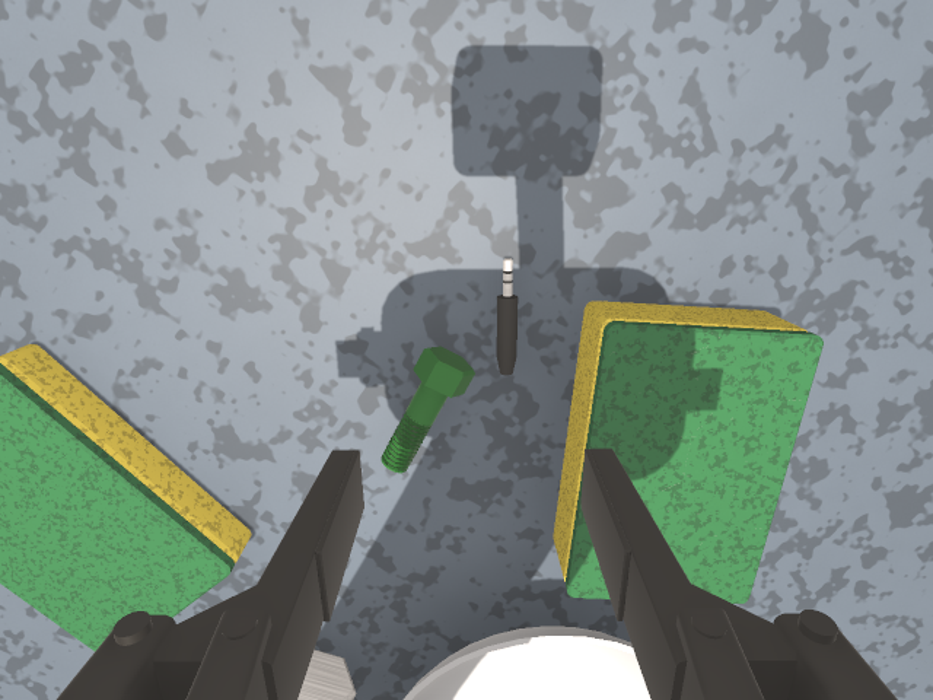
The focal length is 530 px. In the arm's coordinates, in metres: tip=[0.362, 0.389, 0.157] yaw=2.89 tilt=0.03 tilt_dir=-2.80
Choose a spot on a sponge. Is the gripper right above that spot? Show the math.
Sponge: at (687, 432)
Where the gripper would land: (466, 357)
Error right in the picture ≈ 0.074 m
Error up in the picture ≈ -0.016 m
Picture right, in the arm's axes = (cos(yaw), sin(yaw)) = (cos(2.89), sin(2.89)) = (-0.969, 0.249)
Picture up, in the arm's axes = (-sin(yaw), cos(yaw)) = (-0.249, -0.969)
Move = error right × picture right + error up × picture up = 0.074 × (-0.969, 0.249) + (-0.016) × (-0.249, -0.969) = (-0.068, 0.034) m
New position = tip + move = (0.362, 0.389) + (-0.068, 0.034) = (0.294, 0.423) m
Distance to move = √((-0.068)² + 0.034²) = 0.076 m
Lined up (within 0.02 m)? 0.076 ≥ 0.02, so no
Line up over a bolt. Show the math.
Bolt: at (435, 388)
Where the gripper would land: (466, 357)
Error right in the picture ≈ -0.012 m
Error up in the picture ≈ -0.005 m
Picture right, in the arm's axes = (cos(yaw), sin(yaw)) = (cos(2.89), sin(2.89)) = (-0.969, 0.249)
Picture up, in the arm's axes = (-sin(yaw), cos(yaw)) = (-0.249, -0.969)
Move = error right × picture right + error up × picture up = -0.012 × (-0.969, 0.249) + (-0.005) × (-0.249, -0.969) = (0.013, 0.002) m
New position = tip + move = (0.362, 0.389) + (0.013, 0.002) = (0.375, 0.391) m
Distance to move = √(0.013² + 0.002²) = 0.013 m
Lined up already (within 0.02 m)? 0.013 < 0.02, so yes
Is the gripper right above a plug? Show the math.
Plug: at (506, 323)
Where the gripper would land: (466, 357)
Error right in the picture ≈ 0.014 m
Error up in the picture ≈ 0.016 m
Picture right, in the arm's axes = (cos(yaw), sin(yaw)) = (cos(2.89), sin(2.89)) = (-0.969, 0.249)
Picture up, in the arm's axes = (-sin(yaw), cos(yaw)) = (-0.249, -0.969)
Move = error right × picture right + error up × picture up = 0.014 × (-0.969, 0.249) + 0.016 × (-0.249, -0.969) = (-0.018, -0.012) m
New position = tip + move = (0.362, 0.389) + (-0.018, -0.012) = (0.344, 0.377) m
Distance to move = √((-0.018)² + (-0.012)²) = 0.022 m
Lined up (within 0.02 m)? 0.022 ≥ 0.02, so no
